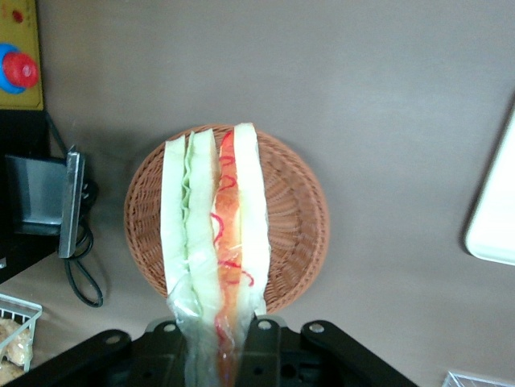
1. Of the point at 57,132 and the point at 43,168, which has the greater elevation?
The point at 43,168.
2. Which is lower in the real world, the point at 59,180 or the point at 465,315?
The point at 465,315.
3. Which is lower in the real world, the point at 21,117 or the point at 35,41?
The point at 35,41.
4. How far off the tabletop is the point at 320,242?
6.1 cm.
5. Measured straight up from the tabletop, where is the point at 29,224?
7.1 cm.
